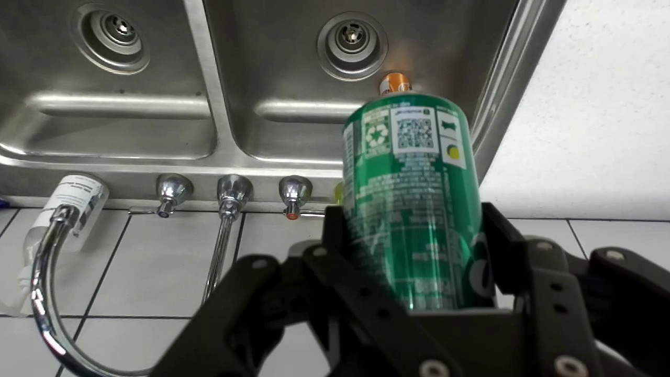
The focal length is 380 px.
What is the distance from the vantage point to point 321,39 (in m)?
0.60

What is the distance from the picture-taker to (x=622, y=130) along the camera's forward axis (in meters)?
0.57

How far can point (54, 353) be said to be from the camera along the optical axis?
0.34m

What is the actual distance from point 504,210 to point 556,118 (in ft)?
0.73

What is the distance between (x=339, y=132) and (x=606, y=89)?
1.288 ft

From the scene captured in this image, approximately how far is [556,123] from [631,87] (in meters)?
0.10

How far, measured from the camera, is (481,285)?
13.1 centimetres

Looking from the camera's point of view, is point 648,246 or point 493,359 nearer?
point 493,359

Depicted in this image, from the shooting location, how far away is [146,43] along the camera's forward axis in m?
0.61

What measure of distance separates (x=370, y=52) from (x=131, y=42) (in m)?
0.39

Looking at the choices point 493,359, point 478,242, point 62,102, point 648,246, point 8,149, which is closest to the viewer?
point 493,359

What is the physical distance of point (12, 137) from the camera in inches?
24.22

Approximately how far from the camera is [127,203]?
0.69 meters

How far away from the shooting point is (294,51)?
2.012 ft

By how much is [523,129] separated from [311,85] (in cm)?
34.4

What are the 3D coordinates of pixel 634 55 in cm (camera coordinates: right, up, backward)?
(36.8, 16.0, -47.5)

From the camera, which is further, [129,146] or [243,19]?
[129,146]

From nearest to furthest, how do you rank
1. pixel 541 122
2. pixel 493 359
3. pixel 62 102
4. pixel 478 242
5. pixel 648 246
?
pixel 493 359 < pixel 478 242 < pixel 541 122 < pixel 62 102 < pixel 648 246

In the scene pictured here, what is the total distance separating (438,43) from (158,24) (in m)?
0.43

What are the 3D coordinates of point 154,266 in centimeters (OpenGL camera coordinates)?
(-30.3, -13.6, -62.8)

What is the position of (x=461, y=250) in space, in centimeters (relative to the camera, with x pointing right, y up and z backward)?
(4.2, -2.3, -13.1)

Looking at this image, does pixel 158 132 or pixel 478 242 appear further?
pixel 158 132

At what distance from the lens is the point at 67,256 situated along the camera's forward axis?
1.961 ft
